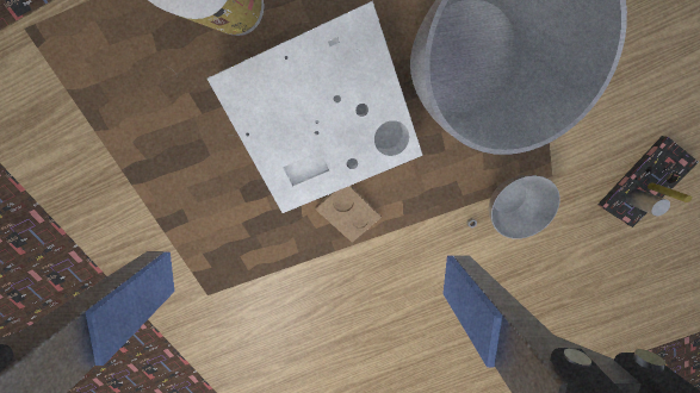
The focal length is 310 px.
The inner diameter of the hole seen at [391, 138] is 0.043 metres.
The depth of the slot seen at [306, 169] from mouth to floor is 0.007 metres.
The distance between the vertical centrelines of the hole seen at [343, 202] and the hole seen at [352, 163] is 0.070 metres.
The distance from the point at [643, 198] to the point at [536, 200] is 0.151 metres.
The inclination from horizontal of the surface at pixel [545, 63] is 79°.
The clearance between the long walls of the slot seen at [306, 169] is 0.028 metres.
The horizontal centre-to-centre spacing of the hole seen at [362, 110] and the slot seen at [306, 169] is 0.098 metres.
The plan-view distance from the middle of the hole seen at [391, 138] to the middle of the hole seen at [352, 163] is 0.057 metres.
